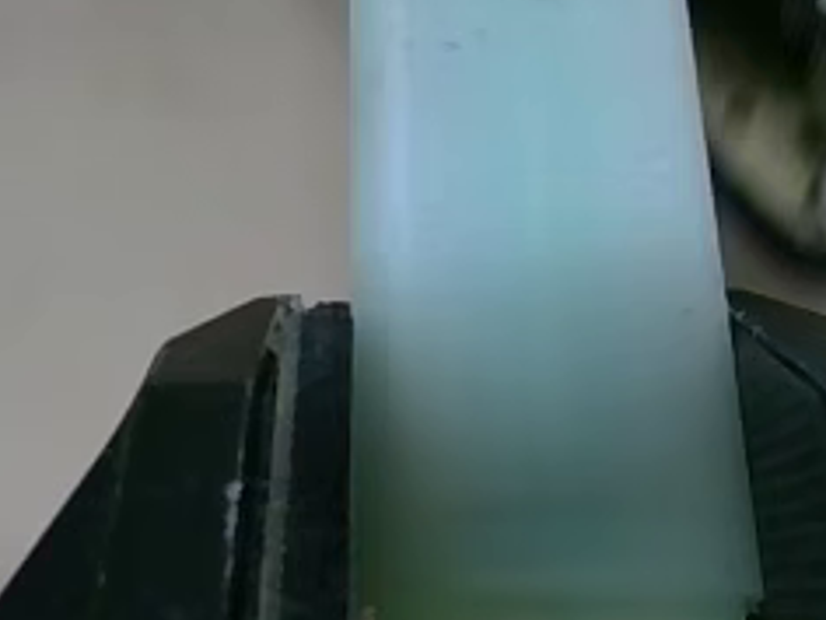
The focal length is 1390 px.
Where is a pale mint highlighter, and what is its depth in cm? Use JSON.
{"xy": [554, 520], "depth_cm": 8.2}
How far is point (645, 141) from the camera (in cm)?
9.3
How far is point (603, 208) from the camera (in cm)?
9.1
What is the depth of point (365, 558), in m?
0.082
